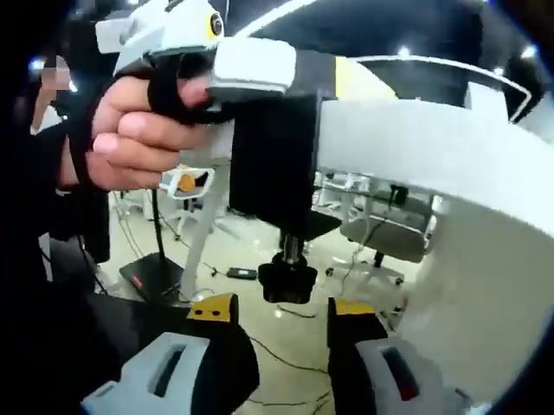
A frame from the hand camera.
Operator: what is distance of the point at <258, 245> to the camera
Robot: 154.1 centimeters
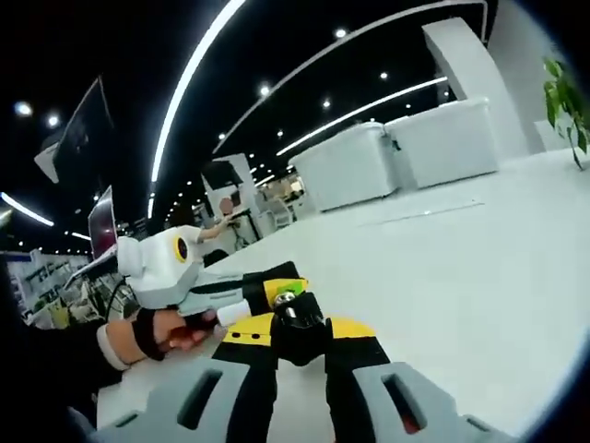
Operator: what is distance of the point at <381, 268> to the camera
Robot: 22.0 centimeters
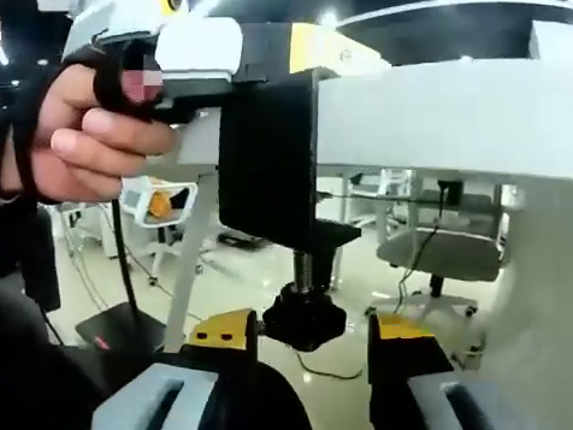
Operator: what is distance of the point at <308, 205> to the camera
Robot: 7.3 centimeters
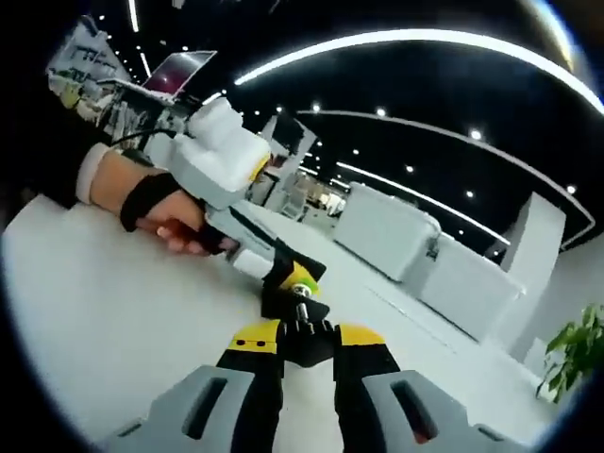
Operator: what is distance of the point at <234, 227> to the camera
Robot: 14.6 centimeters
